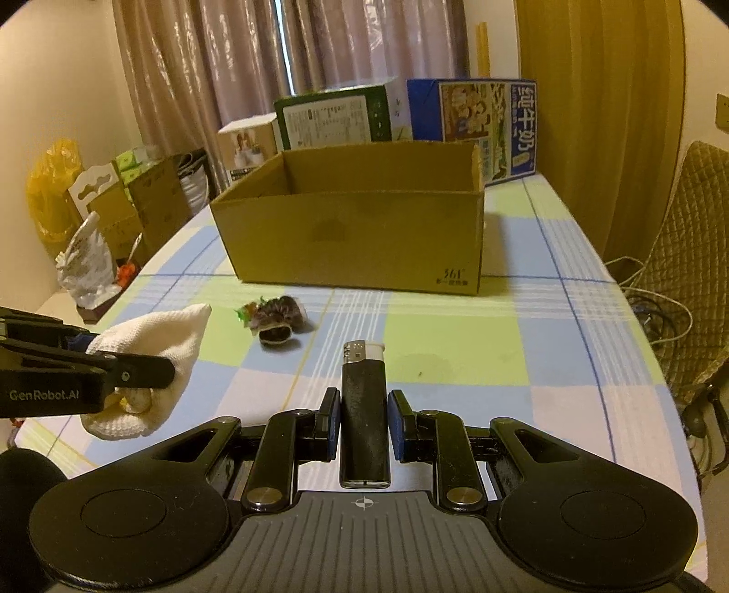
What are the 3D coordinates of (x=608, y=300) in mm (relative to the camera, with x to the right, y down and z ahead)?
(311, -20, 355)

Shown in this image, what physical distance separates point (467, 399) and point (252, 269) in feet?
1.088

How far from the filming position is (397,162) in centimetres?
50.6

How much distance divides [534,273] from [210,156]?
5.731 feet

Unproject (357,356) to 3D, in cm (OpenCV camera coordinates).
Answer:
(-0.3, 1.9, 15.9)

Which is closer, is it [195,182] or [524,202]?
[524,202]

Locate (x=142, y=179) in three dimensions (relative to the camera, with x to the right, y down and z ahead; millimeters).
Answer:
(-889, -547, 1081)

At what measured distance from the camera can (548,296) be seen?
0.375 m

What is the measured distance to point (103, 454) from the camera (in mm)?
272

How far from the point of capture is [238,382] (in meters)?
0.337

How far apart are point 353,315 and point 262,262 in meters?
0.152

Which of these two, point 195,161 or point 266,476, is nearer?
point 266,476

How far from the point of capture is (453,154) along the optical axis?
0.471 meters

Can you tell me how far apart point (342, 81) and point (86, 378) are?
162.6 centimetres

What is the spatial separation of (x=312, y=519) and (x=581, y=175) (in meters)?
0.933

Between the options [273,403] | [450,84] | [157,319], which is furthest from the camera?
[450,84]

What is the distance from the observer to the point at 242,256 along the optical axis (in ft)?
1.466

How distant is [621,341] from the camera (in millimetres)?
303

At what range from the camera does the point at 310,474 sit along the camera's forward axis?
25.2cm

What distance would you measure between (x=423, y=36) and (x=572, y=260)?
136.3 centimetres

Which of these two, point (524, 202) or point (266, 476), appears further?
point (524, 202)

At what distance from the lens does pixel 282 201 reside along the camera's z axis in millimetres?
369

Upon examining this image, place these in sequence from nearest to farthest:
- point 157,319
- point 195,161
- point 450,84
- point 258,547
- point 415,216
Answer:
1. point 258,547
2. point 157,319
3. point 415,216
4. point 450,84
5. point 195,161
